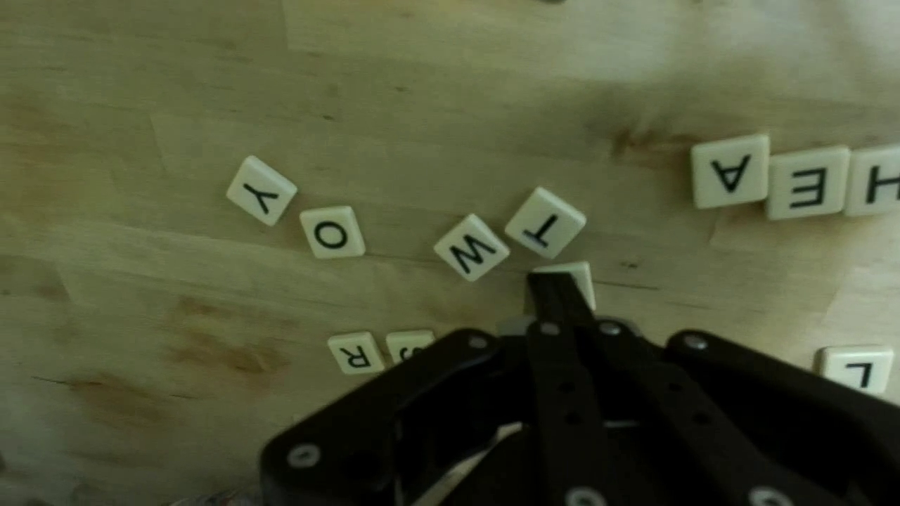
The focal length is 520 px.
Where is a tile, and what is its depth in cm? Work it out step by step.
Position in the image: (545, 225)
Edge pixels: (528, 248), (564, 200)
Apparent size = sqrt((564 - 528)^2 + (248 - 200)^2) = 60 px
Physical size ≈ 1.9 cm
Depth = focal length * physical size / apparent size = 520 * 1.9 / 60 = 16.5 cm
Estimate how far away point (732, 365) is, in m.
0.111
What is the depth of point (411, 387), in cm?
10.3
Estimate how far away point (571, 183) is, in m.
0.156
